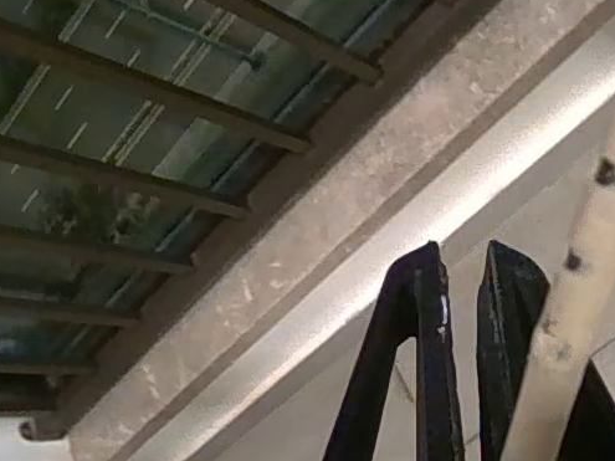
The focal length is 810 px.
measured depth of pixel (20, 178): 93 cm
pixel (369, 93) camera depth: 99 cm
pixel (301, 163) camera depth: 104 cm
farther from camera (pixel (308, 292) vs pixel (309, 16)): pixel (308, 292)
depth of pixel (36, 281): 111 cm
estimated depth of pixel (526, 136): 107 cm
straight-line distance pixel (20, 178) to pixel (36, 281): 22 cm
